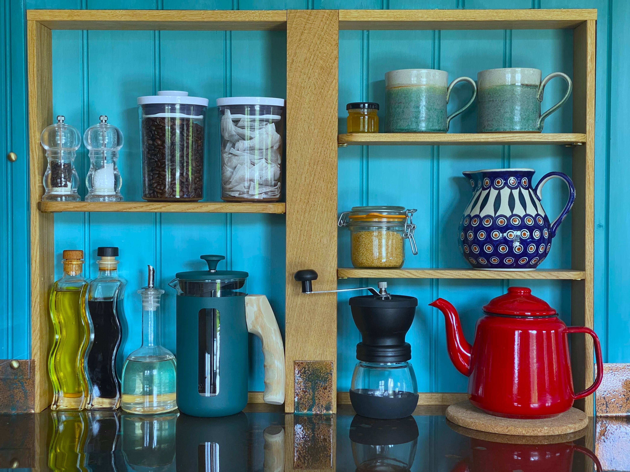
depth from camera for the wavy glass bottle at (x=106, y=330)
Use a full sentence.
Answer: The z-distance from the camera to the wavy glass bottle at (x=106, y=330) is 4.3 feet.
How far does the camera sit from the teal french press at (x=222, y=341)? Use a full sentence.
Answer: The range from the camera to the teal french press at (x=222, y=341) is 4.1 feet.
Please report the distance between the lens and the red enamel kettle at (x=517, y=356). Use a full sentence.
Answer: The z-distance from the camera to the red enamel kettle at (x=517, y=356) is 3.9 feet.
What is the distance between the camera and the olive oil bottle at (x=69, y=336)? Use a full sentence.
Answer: The range from the camera to the olive oil bottle at (x=69, y=336) is 4.3 feet.
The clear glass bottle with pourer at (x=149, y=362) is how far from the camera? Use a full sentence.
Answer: The distance between the lens and the clear glass bottle with pourer at (x=149, y=362) is 4.2 feet.
